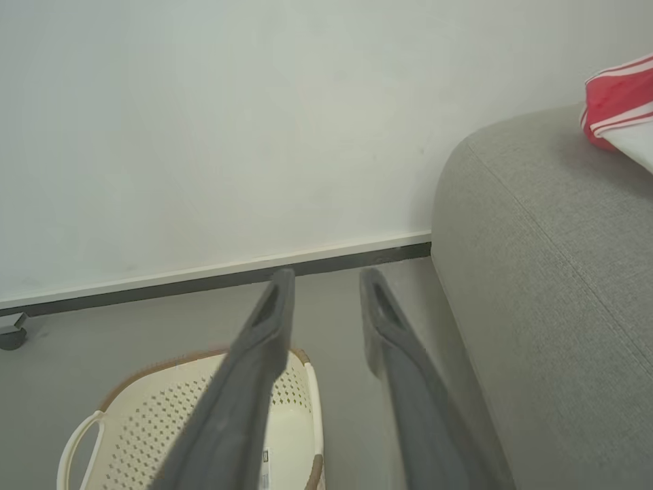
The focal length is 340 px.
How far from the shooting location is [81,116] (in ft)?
1.942

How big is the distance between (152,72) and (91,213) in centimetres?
32.2

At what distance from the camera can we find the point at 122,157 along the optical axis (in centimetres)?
63.1

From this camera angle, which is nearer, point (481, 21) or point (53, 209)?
point (481, 21)

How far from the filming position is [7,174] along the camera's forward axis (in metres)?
0.648

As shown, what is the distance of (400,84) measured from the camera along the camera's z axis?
22.10 inches

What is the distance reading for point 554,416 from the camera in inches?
9.15

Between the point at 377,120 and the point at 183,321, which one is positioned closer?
the point at 377,120

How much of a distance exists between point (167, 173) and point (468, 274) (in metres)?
0.559

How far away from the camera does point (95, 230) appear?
71.5 centimetres

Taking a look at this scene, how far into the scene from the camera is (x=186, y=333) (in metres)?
0.708

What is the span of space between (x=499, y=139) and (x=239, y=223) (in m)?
0.498

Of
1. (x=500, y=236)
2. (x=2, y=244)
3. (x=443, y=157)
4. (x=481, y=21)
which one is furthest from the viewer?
(x=2, y=244)

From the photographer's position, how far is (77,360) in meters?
0.706

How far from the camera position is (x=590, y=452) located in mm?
198

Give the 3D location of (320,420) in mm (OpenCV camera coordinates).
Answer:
(-7, 195, 357)

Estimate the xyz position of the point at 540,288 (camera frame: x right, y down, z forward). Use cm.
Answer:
(18.3, 3.7, 27.5)

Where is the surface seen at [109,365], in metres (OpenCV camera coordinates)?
(-0.448, 0.249, 0.679)

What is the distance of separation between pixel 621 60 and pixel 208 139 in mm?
704

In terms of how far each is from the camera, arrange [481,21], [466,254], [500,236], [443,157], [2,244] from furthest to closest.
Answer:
[2,244], [443,157], [481,21], [466,254], [500,236]

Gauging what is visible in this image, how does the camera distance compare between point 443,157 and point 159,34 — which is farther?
point 443,157

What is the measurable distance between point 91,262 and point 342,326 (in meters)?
0.585

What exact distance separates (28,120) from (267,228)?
1.479 ft
